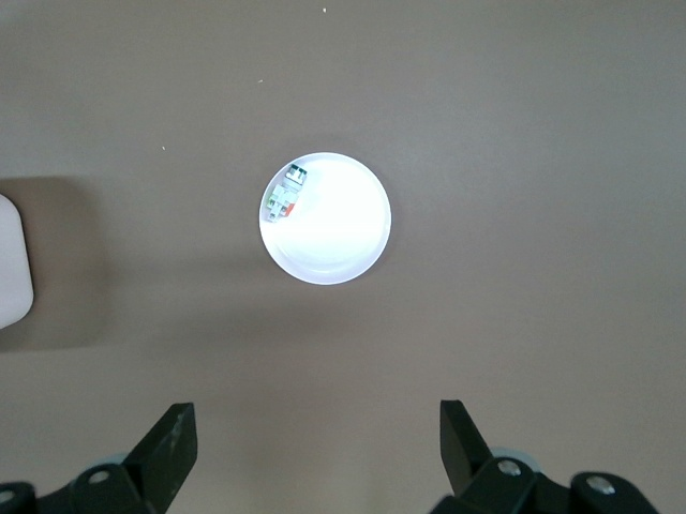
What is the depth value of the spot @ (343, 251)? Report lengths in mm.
599 millimeters.

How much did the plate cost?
Can't tell from the photo

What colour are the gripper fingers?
Black

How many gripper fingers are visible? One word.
Two

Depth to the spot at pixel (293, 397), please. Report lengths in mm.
634 millimeters.

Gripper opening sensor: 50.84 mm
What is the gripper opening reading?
The gripper opening reads 50.84 mm.

